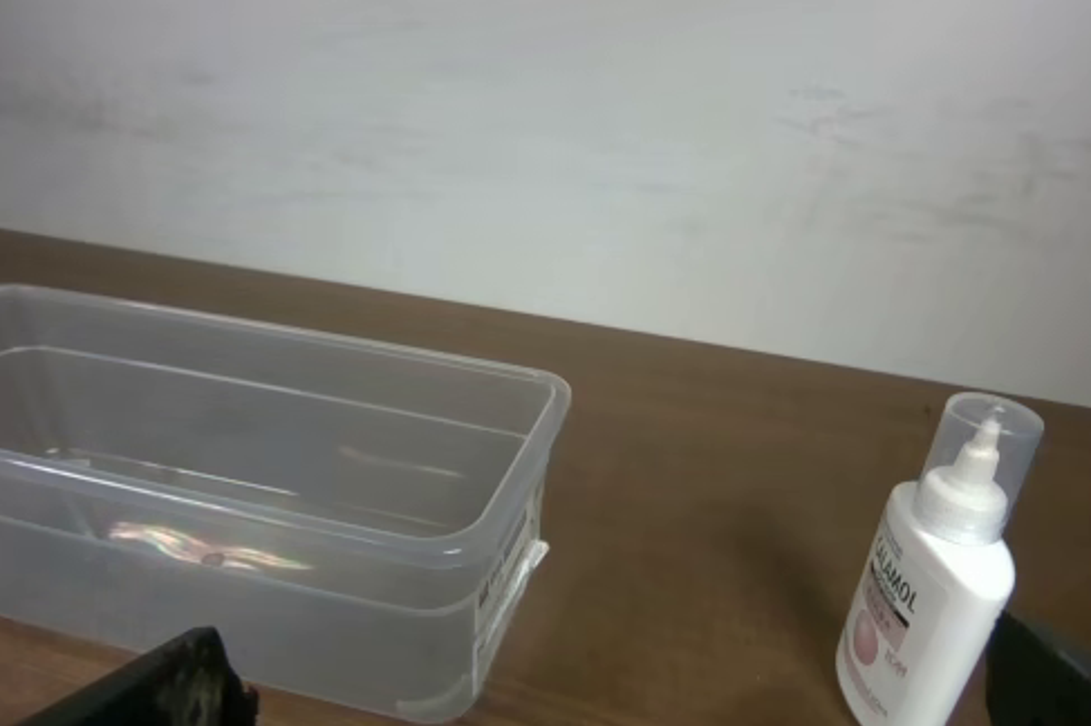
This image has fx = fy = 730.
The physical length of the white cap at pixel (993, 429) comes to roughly 0.05 m.
